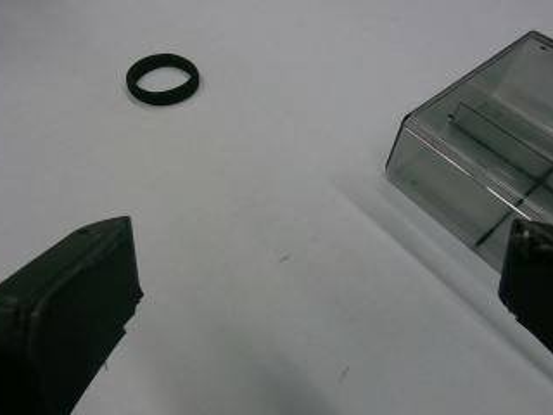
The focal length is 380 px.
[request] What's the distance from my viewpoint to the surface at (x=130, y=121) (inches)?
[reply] 9.3 in
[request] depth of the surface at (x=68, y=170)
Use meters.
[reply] 0.214 m
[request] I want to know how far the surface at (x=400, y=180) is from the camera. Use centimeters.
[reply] 20.3 cm
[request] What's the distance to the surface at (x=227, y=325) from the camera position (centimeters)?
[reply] 16.9 cm
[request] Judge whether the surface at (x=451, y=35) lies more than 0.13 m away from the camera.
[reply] yep
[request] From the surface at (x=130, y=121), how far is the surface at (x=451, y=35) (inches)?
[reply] 10.1 in
